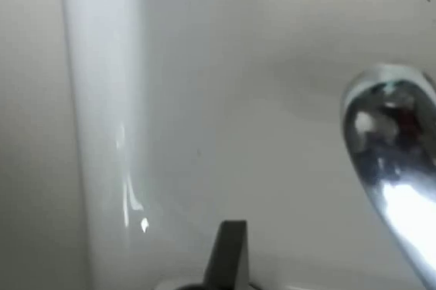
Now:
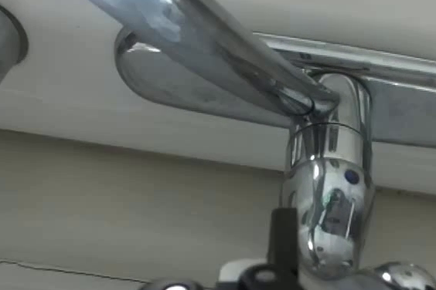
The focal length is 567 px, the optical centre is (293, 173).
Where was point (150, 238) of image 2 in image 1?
out of view
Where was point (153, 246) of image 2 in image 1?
out of view
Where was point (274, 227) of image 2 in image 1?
on the gripper
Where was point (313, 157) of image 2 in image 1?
out of view
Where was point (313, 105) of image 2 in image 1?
out of view
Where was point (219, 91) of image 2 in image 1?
out of view
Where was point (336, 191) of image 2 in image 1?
out of view
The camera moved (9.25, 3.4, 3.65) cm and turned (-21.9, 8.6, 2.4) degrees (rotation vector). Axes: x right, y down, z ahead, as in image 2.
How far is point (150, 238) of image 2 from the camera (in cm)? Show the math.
Match in image 1: out of view, so can't triangulate
Depth ≈ 38.6 cm
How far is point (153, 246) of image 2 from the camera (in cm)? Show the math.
Match in image 1: out of view, so can't triangulate
Depth ≈ 38.4 cm
